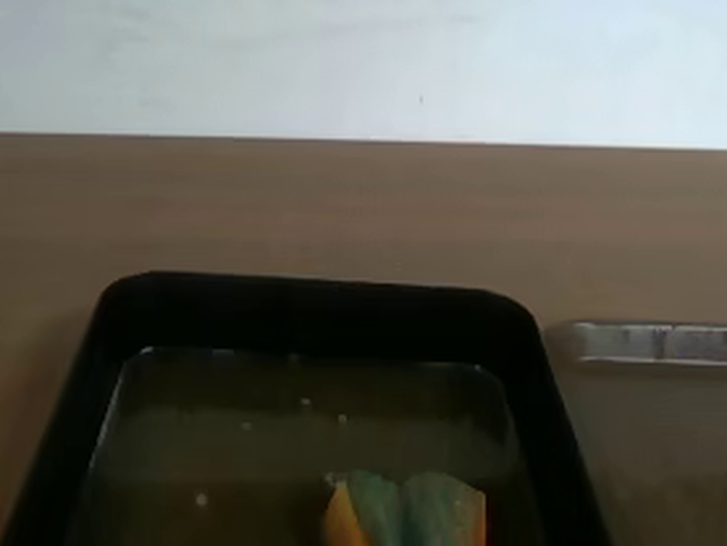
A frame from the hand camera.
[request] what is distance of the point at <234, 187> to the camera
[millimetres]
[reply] 555 mm from the camera.
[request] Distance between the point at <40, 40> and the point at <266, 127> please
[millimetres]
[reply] About 168 mm, straight-line.
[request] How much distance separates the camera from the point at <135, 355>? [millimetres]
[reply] About 385 mm.
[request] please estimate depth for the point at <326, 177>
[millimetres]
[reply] 578 mm or so.
